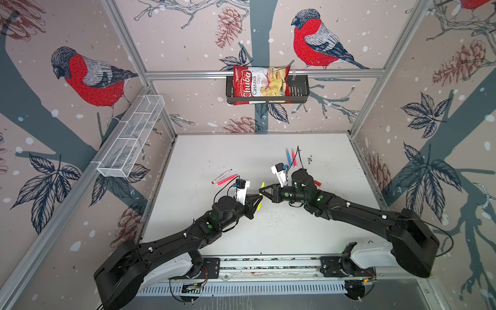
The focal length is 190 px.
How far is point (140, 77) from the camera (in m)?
0.930
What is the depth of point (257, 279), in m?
0.727
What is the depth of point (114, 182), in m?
0.763
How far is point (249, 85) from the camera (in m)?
0.898
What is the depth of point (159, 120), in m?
1.127
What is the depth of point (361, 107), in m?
1.118
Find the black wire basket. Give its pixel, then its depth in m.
(299, 85), 0.961 m
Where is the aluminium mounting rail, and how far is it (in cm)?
(233, 269), 75.7 cm
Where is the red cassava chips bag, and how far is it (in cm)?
(249, 80), 89.1 cm
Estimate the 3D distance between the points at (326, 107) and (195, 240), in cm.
99.7
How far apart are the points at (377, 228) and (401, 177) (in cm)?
53.4
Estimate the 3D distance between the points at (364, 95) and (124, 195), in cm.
132.1
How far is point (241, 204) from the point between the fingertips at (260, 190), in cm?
11.3
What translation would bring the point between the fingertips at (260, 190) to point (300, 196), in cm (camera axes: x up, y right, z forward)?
0.9, 13.5, -13.4
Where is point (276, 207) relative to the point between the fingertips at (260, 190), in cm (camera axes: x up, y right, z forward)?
-11.2, 8.5, 13.2
